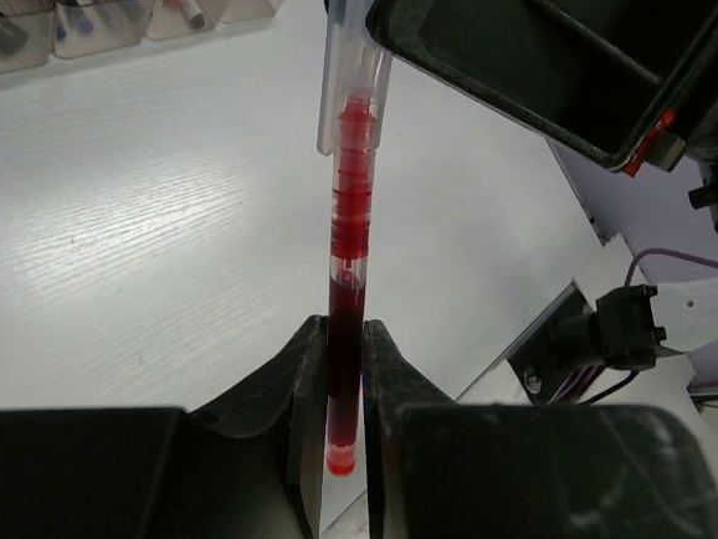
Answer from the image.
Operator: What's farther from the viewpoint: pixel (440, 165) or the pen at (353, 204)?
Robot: Pixel (440, 165)
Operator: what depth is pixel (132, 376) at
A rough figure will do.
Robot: 13 inches
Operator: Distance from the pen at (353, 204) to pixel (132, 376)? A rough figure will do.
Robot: 11 inches
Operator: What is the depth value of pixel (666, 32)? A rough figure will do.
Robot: 5 inches
